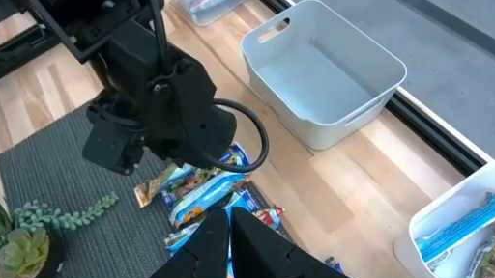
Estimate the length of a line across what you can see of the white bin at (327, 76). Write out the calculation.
Real span ≈ 15.1 cm
Edge pixels: (276, 110), (357, 29)
Apparent span = √((357 − 276)² + (110 − 29)²) = 115 px
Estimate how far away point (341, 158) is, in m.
0.432
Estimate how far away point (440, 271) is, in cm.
34.4
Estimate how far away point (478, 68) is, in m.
1.371
